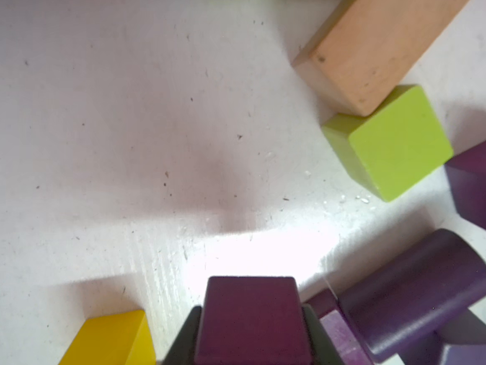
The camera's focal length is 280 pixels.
Question: Would the longer rounded purple brick @ (419, 291) get closer to the centre if the camera's view shifted left?
Answer: no

Question: If we cropped this photo down to only its left half, would the longer rounded purple brick @ (419, 291) still be in it?
Answer: no

